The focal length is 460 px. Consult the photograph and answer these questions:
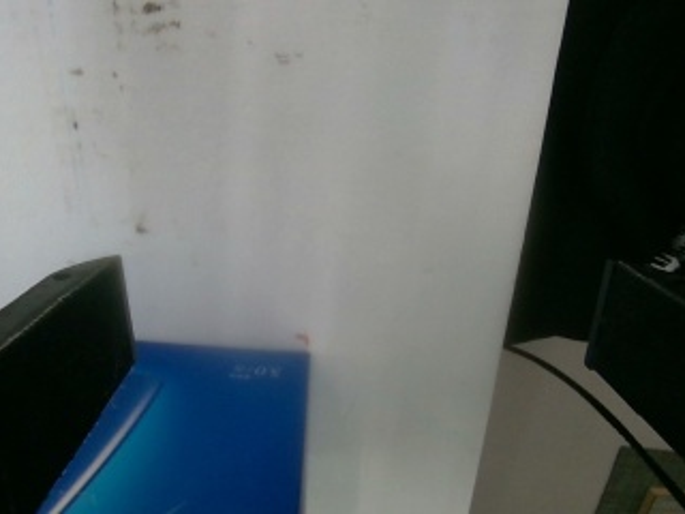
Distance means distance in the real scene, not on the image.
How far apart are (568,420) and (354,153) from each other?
1.05 meters

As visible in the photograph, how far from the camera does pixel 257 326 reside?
33.0 cm

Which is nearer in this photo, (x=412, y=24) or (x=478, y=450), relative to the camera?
(x=412, y=24)

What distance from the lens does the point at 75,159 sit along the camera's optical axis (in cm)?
28.8

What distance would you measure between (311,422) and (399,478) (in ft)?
0.29

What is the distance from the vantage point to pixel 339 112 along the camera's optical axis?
11.23 inches

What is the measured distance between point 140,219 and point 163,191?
2.6 centimetres

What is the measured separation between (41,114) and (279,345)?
0.22 meters

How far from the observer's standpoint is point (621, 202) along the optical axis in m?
0.38

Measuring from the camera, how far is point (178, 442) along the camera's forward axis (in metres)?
0.24

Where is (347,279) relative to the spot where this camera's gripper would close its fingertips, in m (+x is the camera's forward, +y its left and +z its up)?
(0.208, 0.000, -0.009)

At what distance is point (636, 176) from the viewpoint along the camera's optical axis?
1.219ft

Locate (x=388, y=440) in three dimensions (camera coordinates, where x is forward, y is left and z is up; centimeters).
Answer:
(36.5, -3.5, -14.3)

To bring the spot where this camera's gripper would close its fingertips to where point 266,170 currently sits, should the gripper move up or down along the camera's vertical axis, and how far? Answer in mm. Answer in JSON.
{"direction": "up", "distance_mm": 62}

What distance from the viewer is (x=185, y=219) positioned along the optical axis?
0.994ft

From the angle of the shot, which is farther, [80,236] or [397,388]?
[397,388]

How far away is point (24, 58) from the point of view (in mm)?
267

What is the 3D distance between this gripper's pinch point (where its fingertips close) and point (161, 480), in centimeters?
17.1

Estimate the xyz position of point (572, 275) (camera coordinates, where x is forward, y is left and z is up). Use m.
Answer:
(0.422, -0.202, -0.016)

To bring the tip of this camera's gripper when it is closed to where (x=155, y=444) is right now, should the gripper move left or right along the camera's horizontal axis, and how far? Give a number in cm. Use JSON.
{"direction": "left", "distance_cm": 10.2}

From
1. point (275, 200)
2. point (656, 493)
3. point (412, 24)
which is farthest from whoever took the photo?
point (656, 493)

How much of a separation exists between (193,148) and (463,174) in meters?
0.17

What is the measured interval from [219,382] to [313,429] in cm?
10.3

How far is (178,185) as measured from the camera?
295mm

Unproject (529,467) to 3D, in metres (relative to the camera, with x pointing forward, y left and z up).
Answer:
(1.139, -0.447, -0.506)

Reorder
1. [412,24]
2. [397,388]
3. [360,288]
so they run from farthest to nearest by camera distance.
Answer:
[397,388] > [360,288] > [412,24]

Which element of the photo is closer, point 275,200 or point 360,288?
point 275,200
